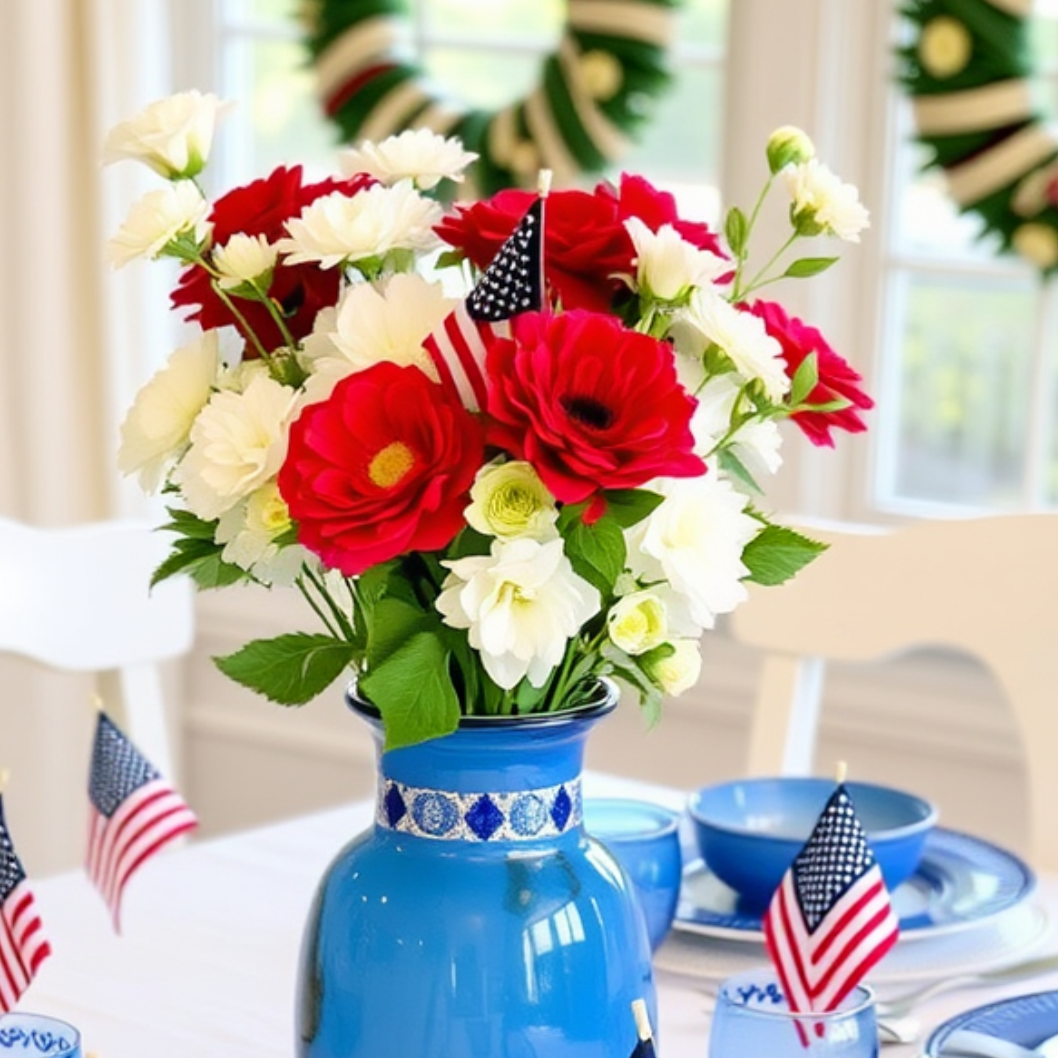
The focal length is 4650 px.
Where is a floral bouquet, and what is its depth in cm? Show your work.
Position in the image: (478, 418)
Edge pixels: (149, 380), (861, 429)
Size in pixels = √((861 − 149)² + (429 − 380)²) = 714 px
Actual size ≈ 29.9 cm
Depth = focal length × actual size / size in pixels = 4650 × 29.9 / 714 = 194.7 cm
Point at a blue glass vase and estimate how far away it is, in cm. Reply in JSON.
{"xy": [465, 1002], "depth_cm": 201.0}
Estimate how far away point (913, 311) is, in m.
4.047
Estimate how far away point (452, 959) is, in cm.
201.0
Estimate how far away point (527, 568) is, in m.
1.883
